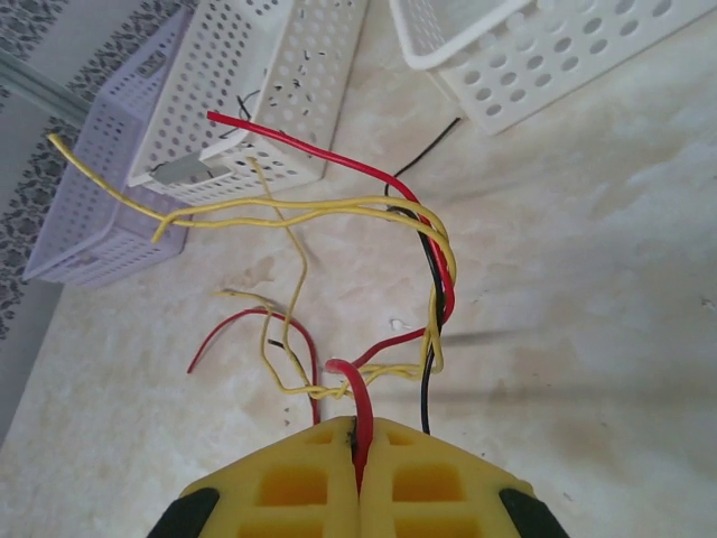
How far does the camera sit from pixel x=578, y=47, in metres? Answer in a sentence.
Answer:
I'd say 0.225 meters.
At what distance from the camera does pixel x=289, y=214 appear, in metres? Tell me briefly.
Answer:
Roughly 0.387 meters.
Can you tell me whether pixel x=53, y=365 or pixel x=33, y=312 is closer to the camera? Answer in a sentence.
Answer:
It looks like pixel x=53, y=365 is nearer.
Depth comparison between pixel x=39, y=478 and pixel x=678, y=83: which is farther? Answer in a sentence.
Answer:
Pixel x=39, y=478 is further.
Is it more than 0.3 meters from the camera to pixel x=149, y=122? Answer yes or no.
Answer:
yes
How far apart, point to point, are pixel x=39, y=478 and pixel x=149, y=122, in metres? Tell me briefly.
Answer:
Somewhere around 0.429 meters.
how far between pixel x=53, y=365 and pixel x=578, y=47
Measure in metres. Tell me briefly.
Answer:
Estimated: 0.712 meters.
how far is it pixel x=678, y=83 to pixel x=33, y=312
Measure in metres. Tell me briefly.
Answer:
Straight line: 0.888 meters.
